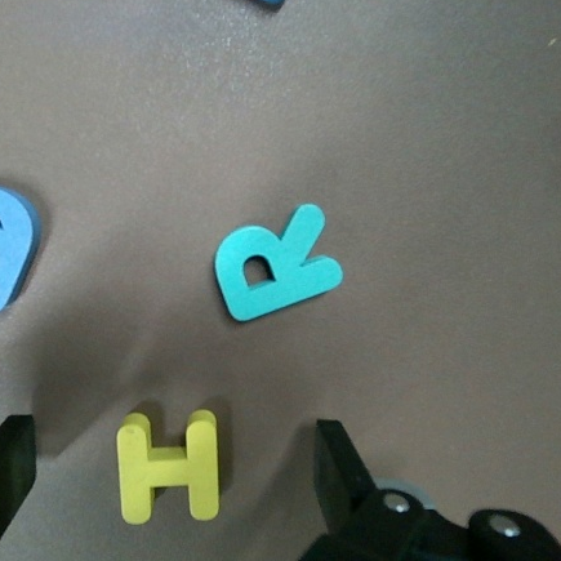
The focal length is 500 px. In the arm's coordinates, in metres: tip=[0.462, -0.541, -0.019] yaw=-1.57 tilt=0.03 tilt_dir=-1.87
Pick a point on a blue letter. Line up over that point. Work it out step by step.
Blue letter: at (3, 222)
Where the gripper would land: (175, 446)
Gap right in the image ≈ -0.045 m
Gap up in the image ≈ 0.075 m
Image right, in the arm's axes = (cos(yaw), sin(yaw)) = (cos(-1.57), sin(-1.57)) = (0.001, -1.000)
Image up, in the arm's axes = (-sin(yaw), cos(yaw)) = (1.000, 0.001)
Move = gap right · image right + gap up · image up = -0.045 · (0.001, -1.000) + 0.075 · (1.000, 0.001) = (0.075, 0.045) m
New position = tip + move = (0.462, -0.541) + (0.075, 0.045) = (0.537, -0.496) m
Length of the move = √(0.075² + 0.045²) = 0.087 m
Lined up already (within 0.02 m)? 0.087 ≥ 0.02, so no
